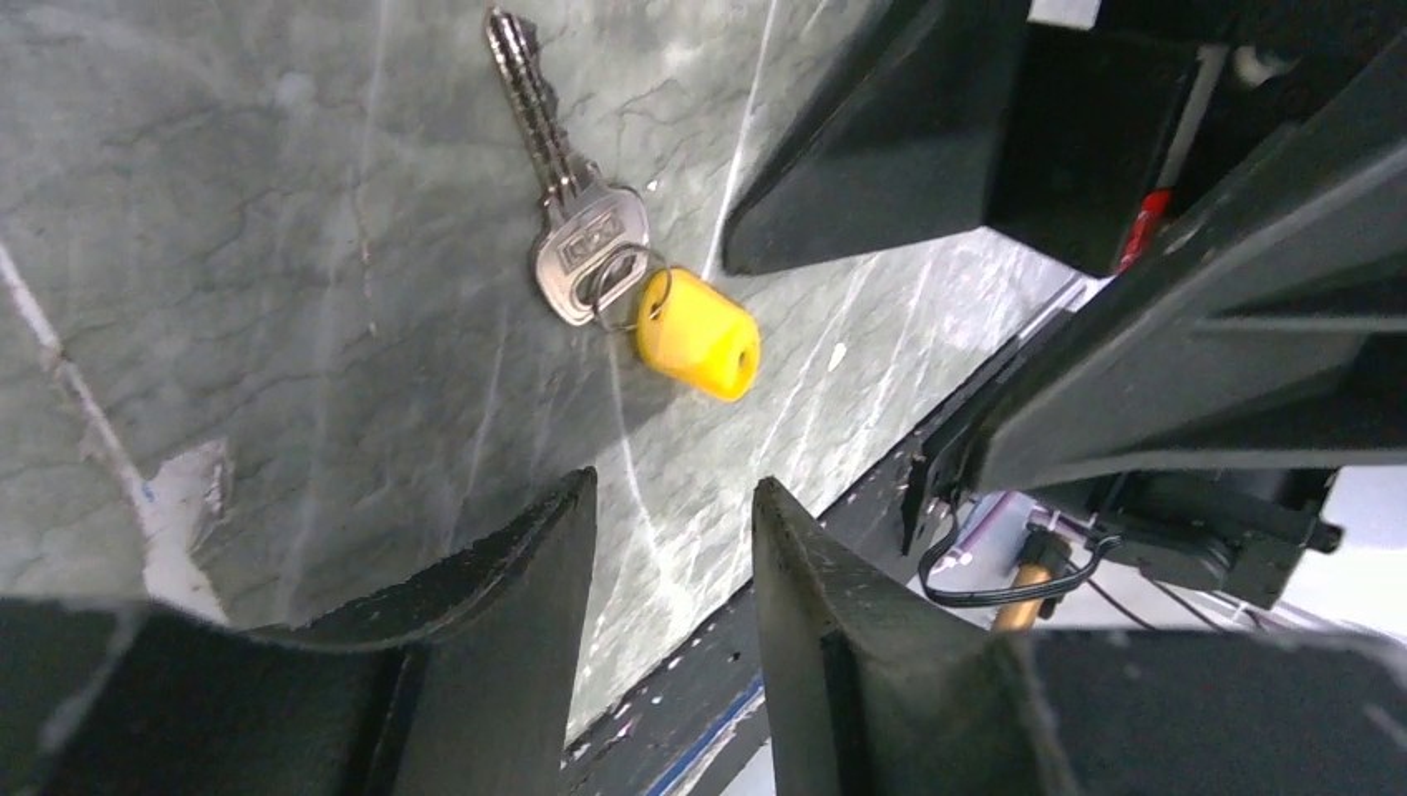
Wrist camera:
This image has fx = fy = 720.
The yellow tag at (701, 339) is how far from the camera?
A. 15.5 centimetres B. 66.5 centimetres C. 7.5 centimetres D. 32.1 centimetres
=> A
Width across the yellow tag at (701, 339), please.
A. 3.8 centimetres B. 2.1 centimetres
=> B
